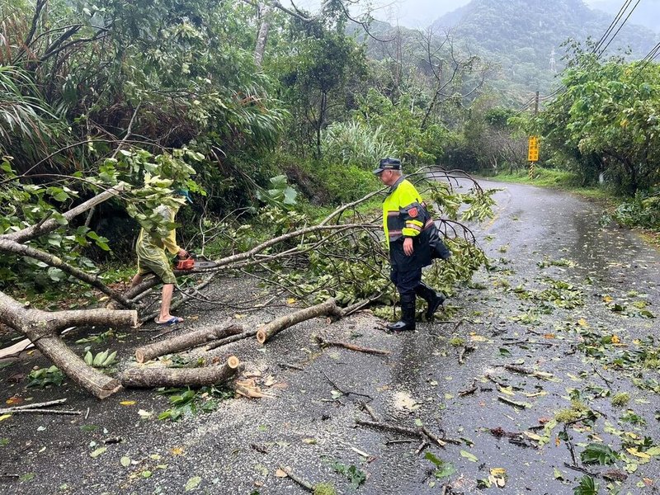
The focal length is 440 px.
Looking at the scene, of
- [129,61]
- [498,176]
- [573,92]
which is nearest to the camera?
[129,61]

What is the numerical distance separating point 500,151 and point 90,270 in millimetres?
36146

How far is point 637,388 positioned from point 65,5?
10572 mm

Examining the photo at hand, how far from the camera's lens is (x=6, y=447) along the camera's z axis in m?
2.80

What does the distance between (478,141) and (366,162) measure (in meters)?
24.1

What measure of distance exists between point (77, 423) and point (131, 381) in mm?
456

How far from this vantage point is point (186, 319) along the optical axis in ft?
16.6

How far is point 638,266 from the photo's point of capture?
7.19 meters

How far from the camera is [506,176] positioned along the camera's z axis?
33.8 meters

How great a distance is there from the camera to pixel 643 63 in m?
14.8

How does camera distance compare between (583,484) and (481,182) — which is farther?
(481,182)

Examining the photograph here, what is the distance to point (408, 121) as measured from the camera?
18516mm

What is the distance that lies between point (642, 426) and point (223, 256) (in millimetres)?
5839

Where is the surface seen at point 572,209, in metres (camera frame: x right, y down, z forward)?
(8.03, -1.27, 14.72)

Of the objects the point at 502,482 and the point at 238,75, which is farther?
the point at 238,75

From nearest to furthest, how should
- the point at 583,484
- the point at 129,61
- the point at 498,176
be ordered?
1. the point at 583,484
2. the point at 129,61
3. the point at 498,176

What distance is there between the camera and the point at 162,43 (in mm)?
7320

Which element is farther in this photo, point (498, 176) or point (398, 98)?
point (498, 176)

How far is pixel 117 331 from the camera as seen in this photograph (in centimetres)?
472

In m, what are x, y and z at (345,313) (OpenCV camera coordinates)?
(0.18, 0.77, 5.11)

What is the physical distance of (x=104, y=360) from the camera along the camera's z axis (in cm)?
375

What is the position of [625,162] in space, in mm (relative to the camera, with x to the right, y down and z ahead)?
(10750, -3074, 16125)

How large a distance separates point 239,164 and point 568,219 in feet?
30.2
